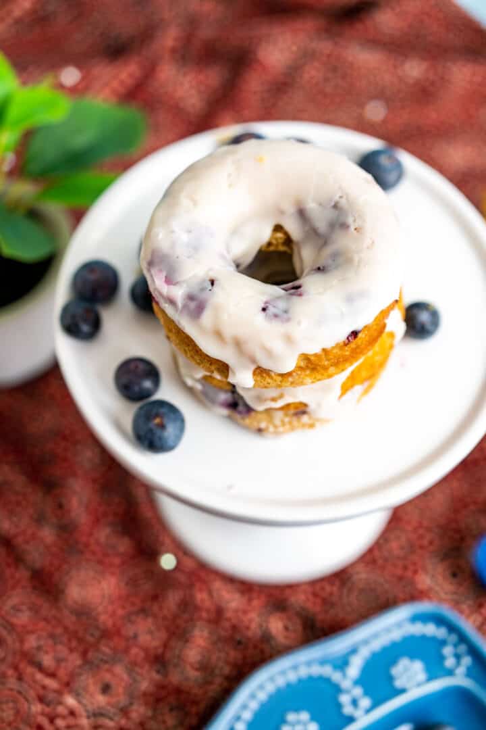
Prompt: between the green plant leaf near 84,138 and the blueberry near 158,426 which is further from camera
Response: It would be the green plant leaf.

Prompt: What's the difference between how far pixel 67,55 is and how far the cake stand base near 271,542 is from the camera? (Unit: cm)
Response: The gap is 10.7 cm.

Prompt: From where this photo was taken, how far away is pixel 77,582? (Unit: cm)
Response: Approximately 42.3 cm.

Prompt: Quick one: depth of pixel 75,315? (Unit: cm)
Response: I'd say 37.0 cm.

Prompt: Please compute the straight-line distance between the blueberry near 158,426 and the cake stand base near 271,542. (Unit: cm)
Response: Straight line: 9.4 cm.

